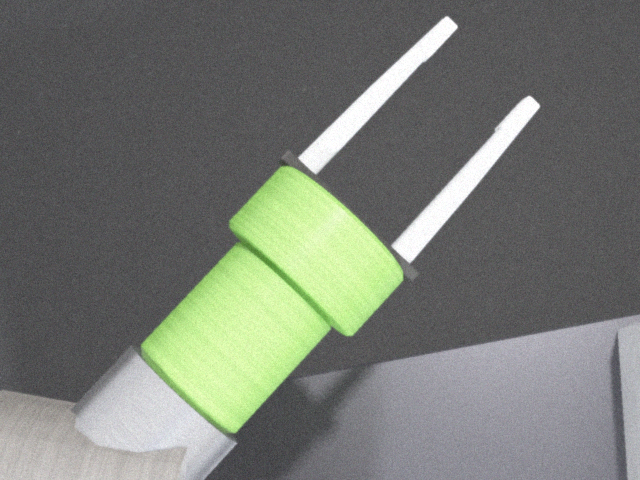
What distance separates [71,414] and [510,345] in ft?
1.183

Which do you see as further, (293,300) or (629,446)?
(629,446)

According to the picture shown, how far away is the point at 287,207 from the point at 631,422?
1.144 ft

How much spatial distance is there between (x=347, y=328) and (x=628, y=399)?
305mm

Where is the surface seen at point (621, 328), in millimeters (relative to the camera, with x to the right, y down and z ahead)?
(207, 61, 751)

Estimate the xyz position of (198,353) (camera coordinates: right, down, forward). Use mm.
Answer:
(-55, 52, 495)

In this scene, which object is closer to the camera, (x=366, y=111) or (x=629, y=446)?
(x=366, y=111)

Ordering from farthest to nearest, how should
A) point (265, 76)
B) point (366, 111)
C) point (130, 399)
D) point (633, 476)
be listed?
point (265, 76) > point (633, 476) > point (366, 111) > point (130, 399)

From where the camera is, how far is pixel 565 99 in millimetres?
1508

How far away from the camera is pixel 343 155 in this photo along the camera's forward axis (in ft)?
4.951

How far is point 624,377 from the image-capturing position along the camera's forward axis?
0.746 m

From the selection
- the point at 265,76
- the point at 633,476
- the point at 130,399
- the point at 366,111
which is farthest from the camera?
the point at 265,76

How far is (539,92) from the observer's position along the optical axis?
1.511m

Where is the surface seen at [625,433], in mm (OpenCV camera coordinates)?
(210, 133, 749)

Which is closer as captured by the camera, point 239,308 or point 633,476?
point 239,308

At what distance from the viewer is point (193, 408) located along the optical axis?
493 millimetres

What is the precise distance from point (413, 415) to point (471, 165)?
272mm

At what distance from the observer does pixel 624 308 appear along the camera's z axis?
145.9 cm

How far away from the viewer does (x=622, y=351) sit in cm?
75.0

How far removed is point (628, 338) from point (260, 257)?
0.330 m

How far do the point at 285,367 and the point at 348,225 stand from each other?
0.245 feet

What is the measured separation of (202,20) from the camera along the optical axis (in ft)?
5.081

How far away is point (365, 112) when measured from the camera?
533 millimetres
